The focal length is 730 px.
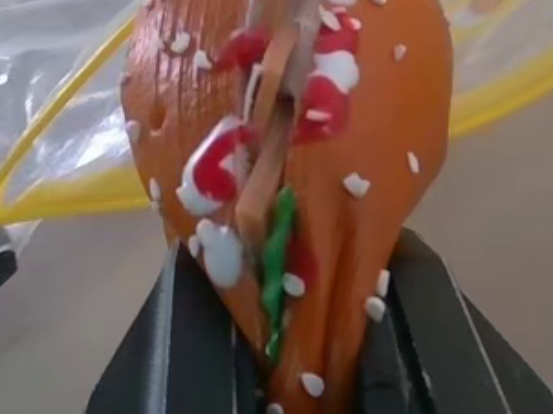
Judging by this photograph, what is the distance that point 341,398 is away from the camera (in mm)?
66

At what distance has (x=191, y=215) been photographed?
0.234ft

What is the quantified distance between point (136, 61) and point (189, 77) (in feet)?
0.037

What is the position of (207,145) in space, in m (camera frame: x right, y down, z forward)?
(-0.007, -0.006, 0.071)

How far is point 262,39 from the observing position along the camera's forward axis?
71mm

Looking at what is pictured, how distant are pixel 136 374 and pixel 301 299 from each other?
0.016m

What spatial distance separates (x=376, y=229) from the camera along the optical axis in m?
0.068

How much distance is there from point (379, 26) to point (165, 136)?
2.5 cm

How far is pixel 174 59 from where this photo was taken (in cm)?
7.8

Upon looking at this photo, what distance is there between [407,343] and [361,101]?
2.3 cm

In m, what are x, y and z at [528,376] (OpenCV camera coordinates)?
(0.022, 0.015, 0.066)

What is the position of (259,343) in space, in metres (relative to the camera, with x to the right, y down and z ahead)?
(-0.002, 0.012, 0.066)

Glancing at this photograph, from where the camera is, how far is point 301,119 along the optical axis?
67mm

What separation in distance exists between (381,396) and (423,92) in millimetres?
31

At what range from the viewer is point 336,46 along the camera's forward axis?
0.228 feet

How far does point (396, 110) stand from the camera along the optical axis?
71 mm

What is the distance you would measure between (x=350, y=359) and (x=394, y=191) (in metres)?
0.016

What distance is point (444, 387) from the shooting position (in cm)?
6.2
